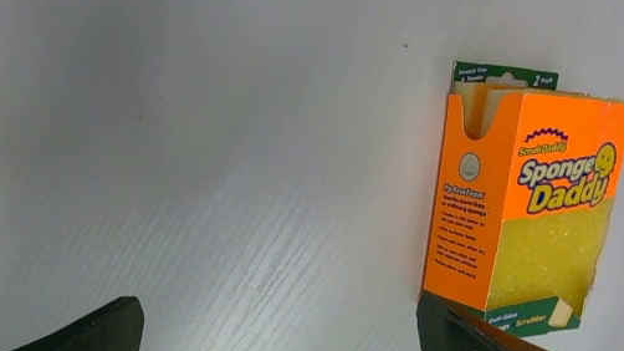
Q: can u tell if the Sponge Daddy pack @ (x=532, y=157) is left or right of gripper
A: right
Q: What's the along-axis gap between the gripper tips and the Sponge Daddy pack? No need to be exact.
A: about 0.09 meters
